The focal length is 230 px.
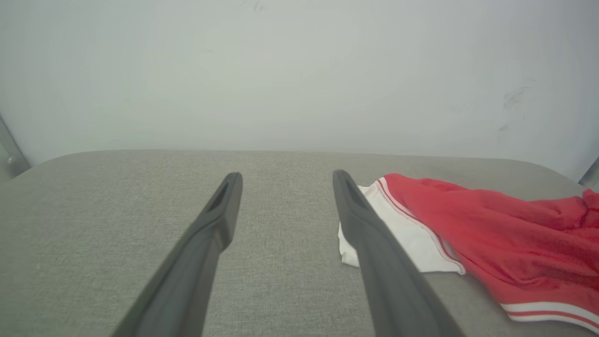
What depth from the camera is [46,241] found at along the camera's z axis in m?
0.233

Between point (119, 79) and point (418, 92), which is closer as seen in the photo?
point (119, 79)

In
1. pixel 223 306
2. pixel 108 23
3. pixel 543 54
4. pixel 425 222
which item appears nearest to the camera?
pixel 223 306

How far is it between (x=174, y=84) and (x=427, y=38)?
2.020 ft

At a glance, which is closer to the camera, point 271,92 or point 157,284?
point 157,284

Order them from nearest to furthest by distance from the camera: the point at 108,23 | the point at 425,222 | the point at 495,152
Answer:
the point at 425,222, the point at 108,23, the point at 495,152

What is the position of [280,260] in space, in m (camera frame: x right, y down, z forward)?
(-0.018, 0.103, 0.234)

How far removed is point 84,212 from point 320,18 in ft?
1.781

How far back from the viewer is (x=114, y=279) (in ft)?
0.671

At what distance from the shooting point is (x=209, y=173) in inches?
14.41

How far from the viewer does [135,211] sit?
0.918 ft

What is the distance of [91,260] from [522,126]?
41.68 inches

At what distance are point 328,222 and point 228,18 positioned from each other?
468mm

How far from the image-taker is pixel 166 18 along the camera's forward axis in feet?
1.538

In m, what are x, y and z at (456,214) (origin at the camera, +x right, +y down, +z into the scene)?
(0.186, 0.063, 0.263)

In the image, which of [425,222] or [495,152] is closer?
[425,222]

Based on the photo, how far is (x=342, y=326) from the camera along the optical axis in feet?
0.615

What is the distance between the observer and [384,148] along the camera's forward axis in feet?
2.234

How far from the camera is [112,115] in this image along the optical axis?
1.819 ft

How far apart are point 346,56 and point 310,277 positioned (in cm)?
49.8

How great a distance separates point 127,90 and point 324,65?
469 millimetres

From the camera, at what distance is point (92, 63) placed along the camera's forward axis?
0.493m

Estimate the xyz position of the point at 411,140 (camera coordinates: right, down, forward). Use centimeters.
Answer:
(33.9, -6.2, 67.9)
